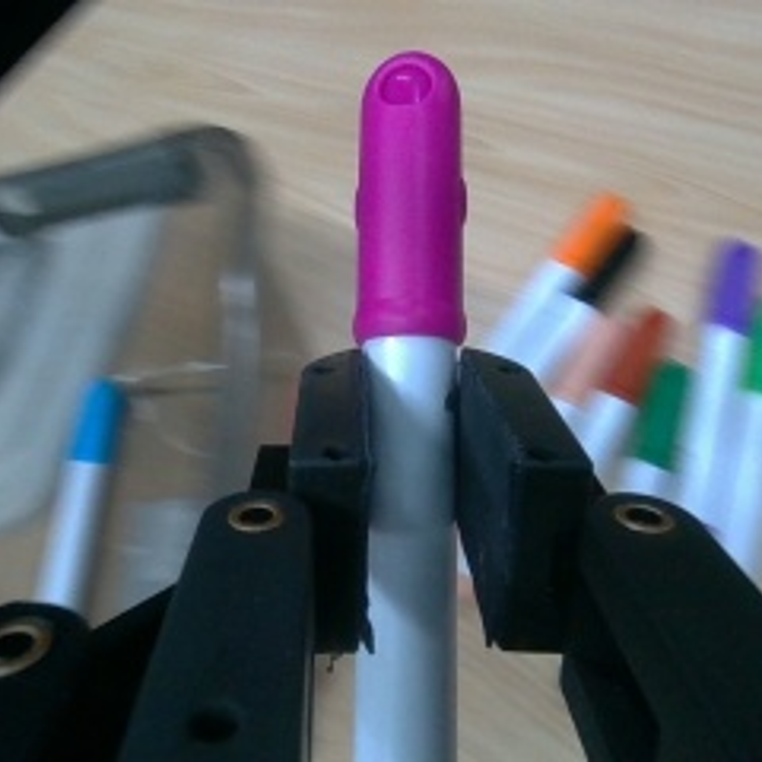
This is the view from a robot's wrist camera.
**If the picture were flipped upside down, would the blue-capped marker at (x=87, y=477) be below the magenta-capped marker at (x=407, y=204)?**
no

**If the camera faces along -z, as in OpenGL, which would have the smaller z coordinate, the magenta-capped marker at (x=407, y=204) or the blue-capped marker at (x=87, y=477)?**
the blue-capped marker

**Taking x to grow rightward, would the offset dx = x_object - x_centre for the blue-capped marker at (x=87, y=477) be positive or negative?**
negative

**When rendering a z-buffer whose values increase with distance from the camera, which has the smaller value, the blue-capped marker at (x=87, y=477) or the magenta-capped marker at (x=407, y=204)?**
the magenta-capped marker

